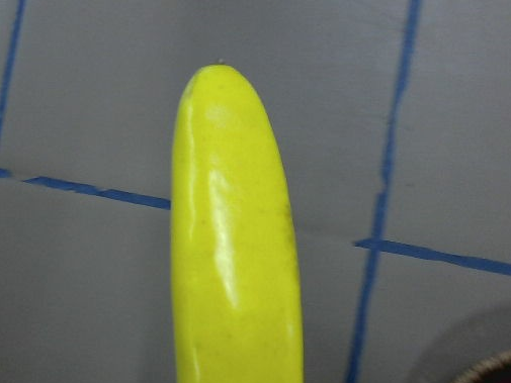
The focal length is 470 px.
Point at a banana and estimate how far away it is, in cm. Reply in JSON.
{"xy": [215, 215], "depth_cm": 14.4}
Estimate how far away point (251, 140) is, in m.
0.157
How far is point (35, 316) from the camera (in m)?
0.479
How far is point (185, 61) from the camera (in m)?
0.468
